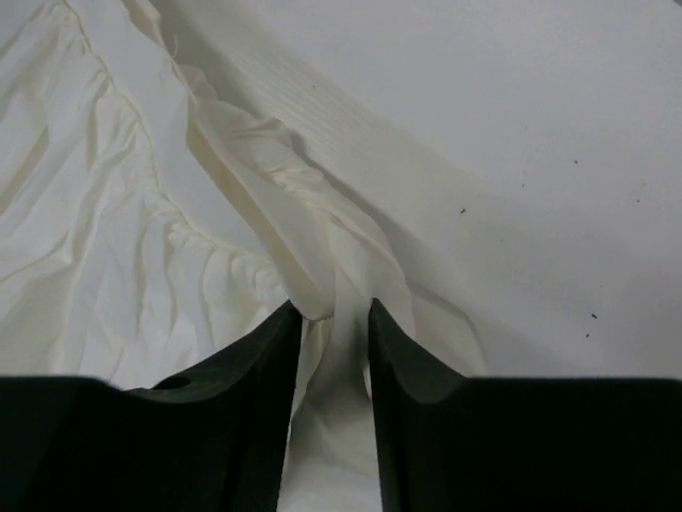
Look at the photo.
[request] Compute the depth difference, the spot at pixel column 459, row 197 minus the spot at pixel column 159, row 104.
[reply] Around 4.0 cm deeper.
[request] Compute the depth difference, the spot at pixel column 521, row 282 minus the spot at pixel column 192, row 269.
[reply] Around 4.5 cm deeper.
[request] The spot at pixel column 55, row 146 — depth?
[reply] About 21.9 cm from the camera.
[request] Estimate the camera's range to the spot at pixel column 463, row 237.
[reply] Close to 24.9 cm.
[request] How distant is the spot at pixel column 159, row 104 from the spot at pixel column 55, row 146?
[reply] Estimated: 6.4 cm.
